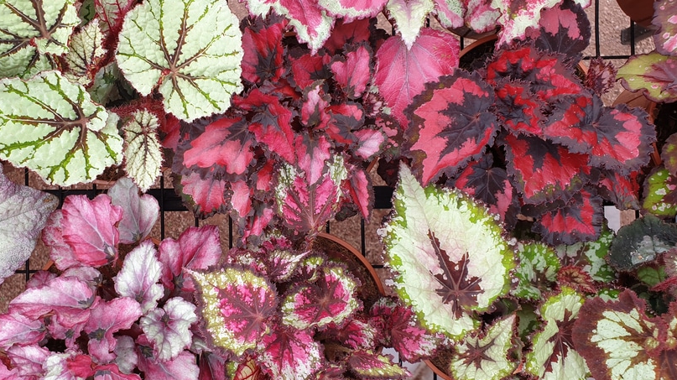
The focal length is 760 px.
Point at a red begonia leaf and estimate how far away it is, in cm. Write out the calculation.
Position in the image: (450, 125)
Endpoints: (419, 179), (476, 77)
Span in pixels = √((476 - 419)² + (179 - 77)²) = 117 px
Real span ≈ 10.3 cm
Depth = focal length · real span / span in pixels = 760 · 10.3 / 117 = 66.9 cm
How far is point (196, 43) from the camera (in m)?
0.657
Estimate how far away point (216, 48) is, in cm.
65.2
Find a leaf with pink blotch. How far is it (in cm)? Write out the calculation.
Position in the image: (91, 228)
Endpoints: (81, 195), (101, 265)
Span in pixels = √((101 - 81)² + (265 - 195)²) = 73 px
Real span ≈ 6.6 cm
Depth = focal length · real span / span in pixels = 760 · 6.6 / 73 = 68.7 cm
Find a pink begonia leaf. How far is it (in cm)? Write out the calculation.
Position in the image: (413, 67)
Endpoints: (382, 96), (451, 33)
Span in pixels = √((451 - 382)² + (96 - 33)²) = 93 px
Real span ≈ 8.7 cm
Depth = focal length · real span / span in pixels = 760 · 8.7 / 93 = 71.1 cm
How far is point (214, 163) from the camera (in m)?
0.687
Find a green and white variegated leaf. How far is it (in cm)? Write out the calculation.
Position in the image: (445, 255)
Endpoints: (404, 164), (476, 325)
Span in pixels = √((476 - 404)² + (325 - 164)²) = 176 px
Real span ≈ 15.9 cm
Depth = focal length · real span / span in pixels = 760 · 15.9 / 176 = 68.7 cm
